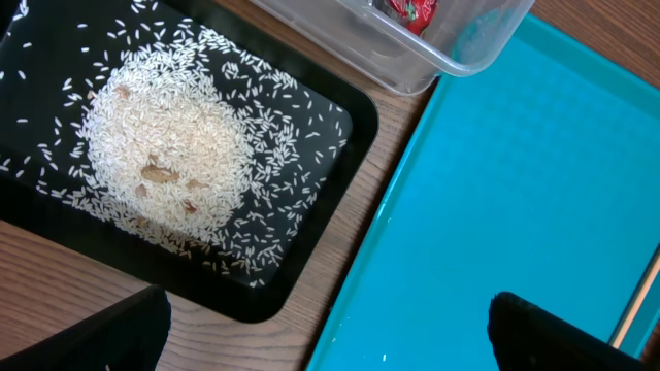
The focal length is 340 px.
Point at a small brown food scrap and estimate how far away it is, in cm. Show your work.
Position in the image: (157, 174)
Edges: (141, 170), (176, 179)
Size in the image = sqrt((176 - 141)^2 + (179 - 170)^2) = 36 px
Physical size ≈ 2.6 cm
Distance from the camera = focal length * physical size / size in the image = 340 * 2.6 / 36 = 24.6 cm
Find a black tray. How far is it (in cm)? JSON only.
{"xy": [35, 211], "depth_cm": 23.6}
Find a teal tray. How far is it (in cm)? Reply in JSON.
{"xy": [519, 212], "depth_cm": 30.1}
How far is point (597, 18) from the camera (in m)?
0.291
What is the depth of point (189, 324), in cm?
27.5
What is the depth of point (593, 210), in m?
0.311
